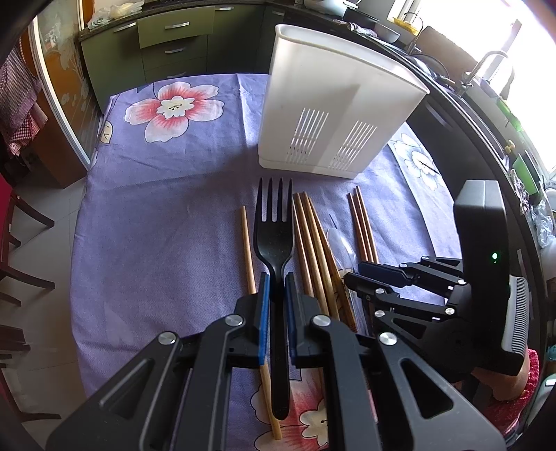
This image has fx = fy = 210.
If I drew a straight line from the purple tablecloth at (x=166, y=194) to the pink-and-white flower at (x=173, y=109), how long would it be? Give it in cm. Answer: 16.3 centimeters
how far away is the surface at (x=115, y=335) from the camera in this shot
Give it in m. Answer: 0.139 meters
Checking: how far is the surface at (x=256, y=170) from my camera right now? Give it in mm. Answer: 242 millimeters
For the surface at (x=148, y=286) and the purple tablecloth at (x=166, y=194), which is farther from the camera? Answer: The purple tablecloth at (x=166, y=194)
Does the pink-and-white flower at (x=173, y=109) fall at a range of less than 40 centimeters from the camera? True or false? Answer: True
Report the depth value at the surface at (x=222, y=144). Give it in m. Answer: 0.251 meters
